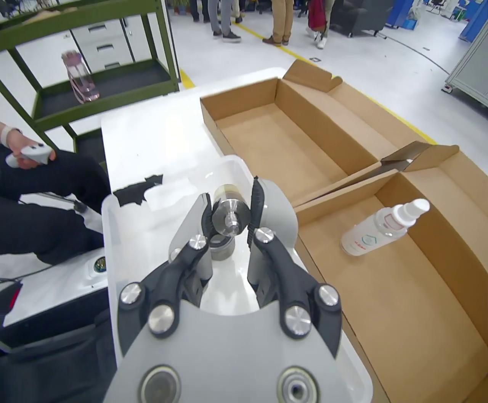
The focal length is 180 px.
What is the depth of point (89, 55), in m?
1.386
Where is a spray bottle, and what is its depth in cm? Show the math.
Location: (389, 224)
Edges: (378, 210), (393, 240)
Size in the image = sqrt((393 - 378)^2 + (240 - 210)^2) = 34 px
Real size: about 3.9 cm
Distance = focal length * real size / size in the image = 180 * 3.9 / 34 = 20.6 cm
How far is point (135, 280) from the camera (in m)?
0.274
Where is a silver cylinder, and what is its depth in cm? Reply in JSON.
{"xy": [233, 206], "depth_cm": 11.0}
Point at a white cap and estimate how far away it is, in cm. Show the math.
Location: (407, 214)
Edges: (399, 221), (424, 199)
Size in the image = sqrt((424 - 399)^2 + (221 - 199)^2) = 33 px
Real size: about 3.2 cm
Distance = focal length * real size / size in the image = 180 * 3.2 / 33 = 17.5 cm
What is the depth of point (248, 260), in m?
0.285
